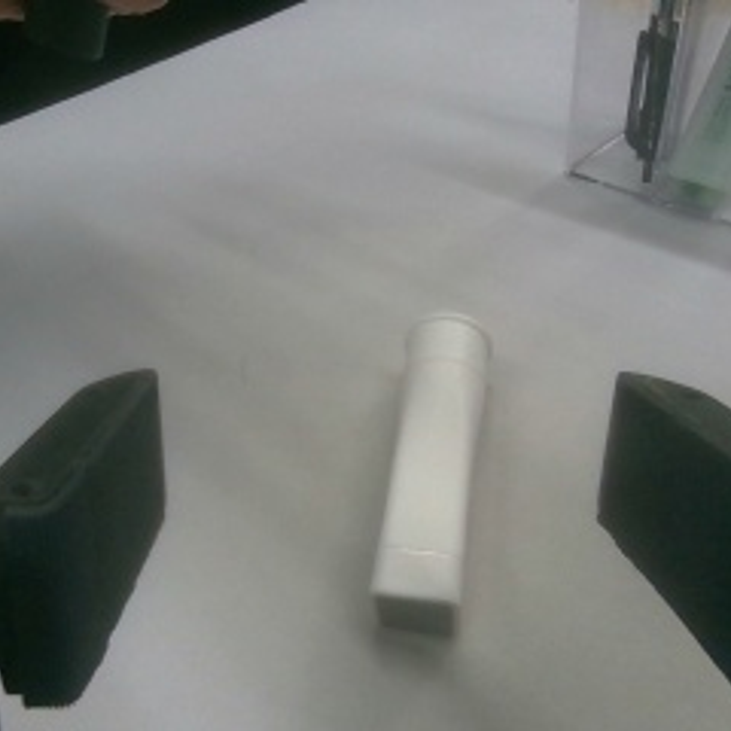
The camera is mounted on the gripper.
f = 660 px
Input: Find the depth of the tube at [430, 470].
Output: The depth is 0.162 metres.
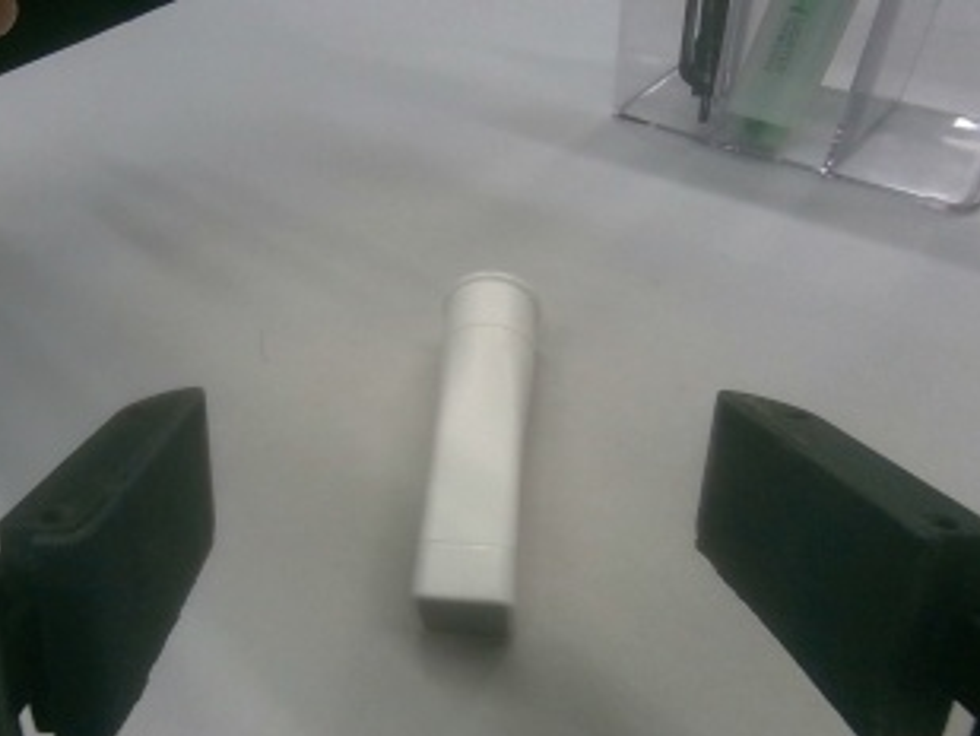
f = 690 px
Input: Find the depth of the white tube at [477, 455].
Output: The depth is 0.147 metres.
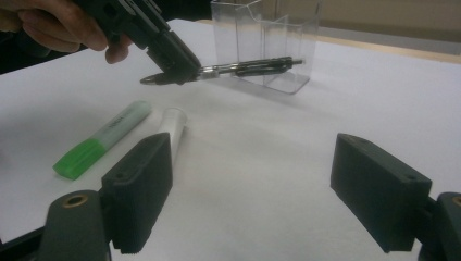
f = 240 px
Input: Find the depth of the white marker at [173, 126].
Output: The depth is 0.232 metres.
